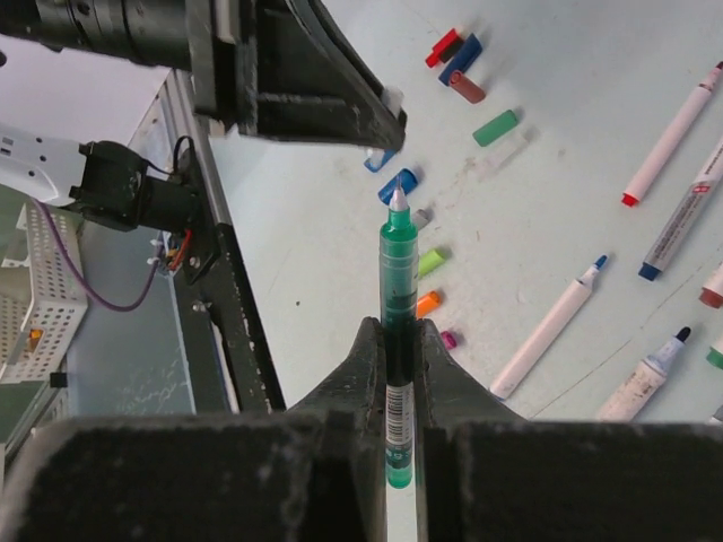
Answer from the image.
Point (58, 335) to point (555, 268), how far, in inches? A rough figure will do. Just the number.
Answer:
35
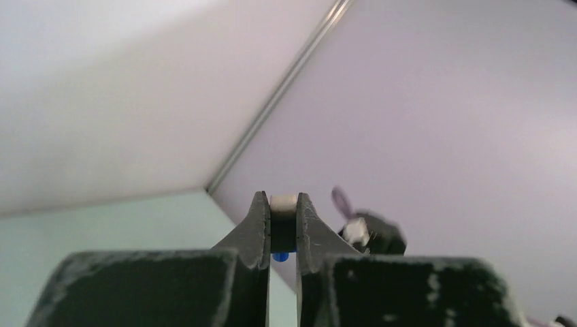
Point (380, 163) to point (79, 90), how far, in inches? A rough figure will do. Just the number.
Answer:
26
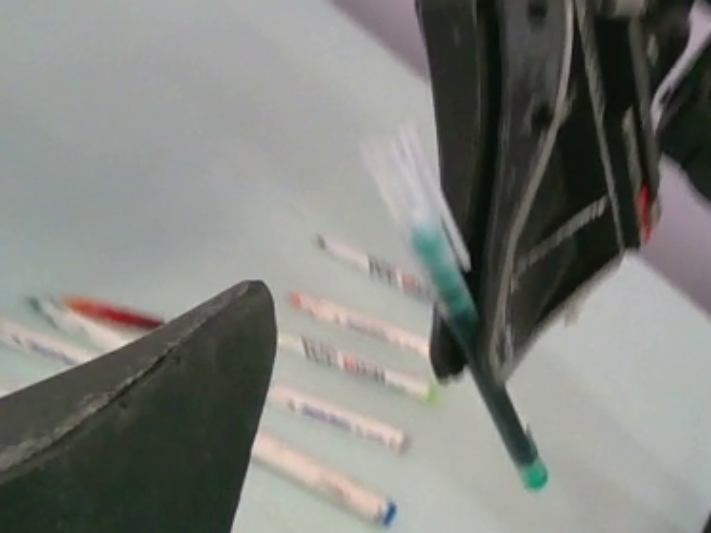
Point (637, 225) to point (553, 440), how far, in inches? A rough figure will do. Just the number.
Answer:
14
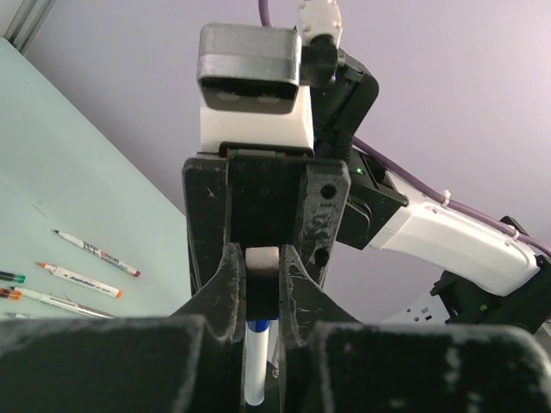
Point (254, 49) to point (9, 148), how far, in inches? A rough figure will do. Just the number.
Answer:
21
